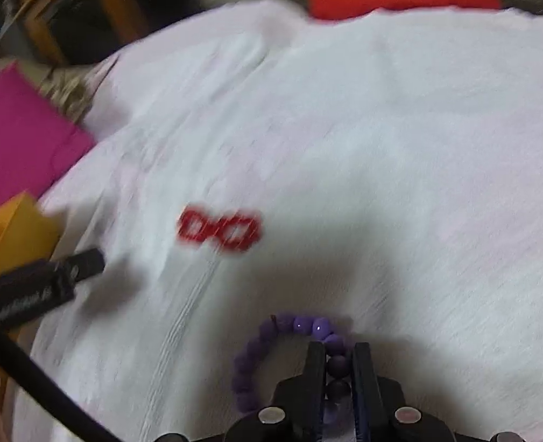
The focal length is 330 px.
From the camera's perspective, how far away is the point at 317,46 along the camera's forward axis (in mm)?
401

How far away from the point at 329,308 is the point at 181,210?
142 mm

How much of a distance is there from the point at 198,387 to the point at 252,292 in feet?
0.180

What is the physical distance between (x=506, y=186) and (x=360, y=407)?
0.141m

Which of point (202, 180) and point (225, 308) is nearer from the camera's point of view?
point (225, 308)

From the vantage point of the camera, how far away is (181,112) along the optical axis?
1.268 feet

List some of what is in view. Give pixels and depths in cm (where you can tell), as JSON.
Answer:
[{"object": "white-covered table", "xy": [490, 209], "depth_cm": 14.0}, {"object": "purple bead bracelet", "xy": [275, 360]}]

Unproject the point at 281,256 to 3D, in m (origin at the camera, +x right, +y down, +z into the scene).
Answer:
(0.005, 0.019, 0.172)

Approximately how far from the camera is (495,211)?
5.42 inches

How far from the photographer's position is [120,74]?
0.550 m

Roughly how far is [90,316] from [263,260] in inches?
5.58

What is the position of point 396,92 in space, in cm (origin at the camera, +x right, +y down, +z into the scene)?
(9.3, -10.4, 23.5)

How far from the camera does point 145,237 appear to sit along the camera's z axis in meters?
0.241

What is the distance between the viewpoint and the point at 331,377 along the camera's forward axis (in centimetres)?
11.1

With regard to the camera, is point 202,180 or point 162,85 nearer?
point 202,180

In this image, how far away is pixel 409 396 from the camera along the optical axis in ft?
0.337

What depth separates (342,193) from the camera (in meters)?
0.183

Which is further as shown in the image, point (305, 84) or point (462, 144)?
point (305, 84)
